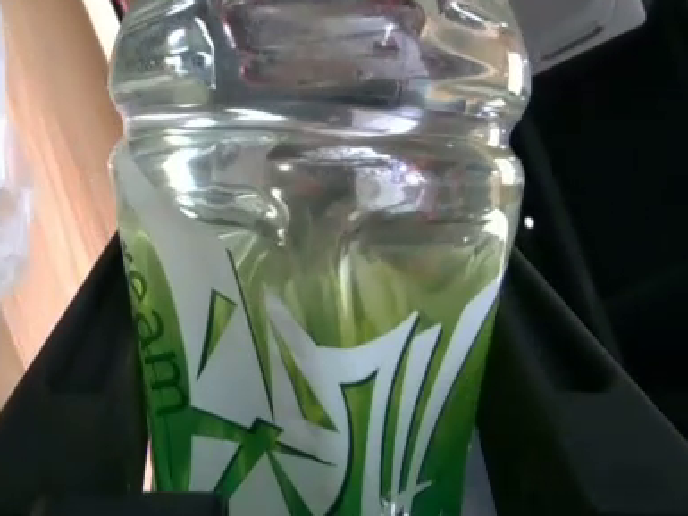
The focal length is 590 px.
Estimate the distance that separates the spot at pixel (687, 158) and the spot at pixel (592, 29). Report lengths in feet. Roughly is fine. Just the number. 3
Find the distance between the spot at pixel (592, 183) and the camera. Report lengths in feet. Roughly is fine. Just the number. 11
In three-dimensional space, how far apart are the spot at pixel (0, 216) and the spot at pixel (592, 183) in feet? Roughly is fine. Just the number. 11
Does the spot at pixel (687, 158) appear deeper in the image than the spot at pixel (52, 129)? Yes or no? Yes
